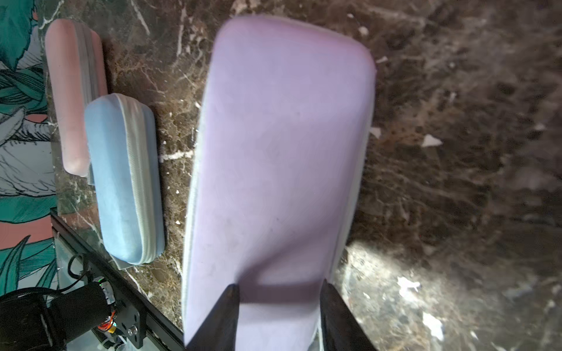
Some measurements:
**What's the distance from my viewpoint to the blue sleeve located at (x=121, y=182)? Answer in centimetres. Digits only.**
20.0

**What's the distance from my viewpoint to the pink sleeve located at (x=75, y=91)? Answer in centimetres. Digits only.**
23.2

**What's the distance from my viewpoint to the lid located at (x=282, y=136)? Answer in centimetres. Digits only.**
8.4

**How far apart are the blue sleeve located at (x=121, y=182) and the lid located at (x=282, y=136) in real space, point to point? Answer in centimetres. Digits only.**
20.0

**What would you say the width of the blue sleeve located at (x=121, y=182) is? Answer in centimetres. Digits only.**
6.9

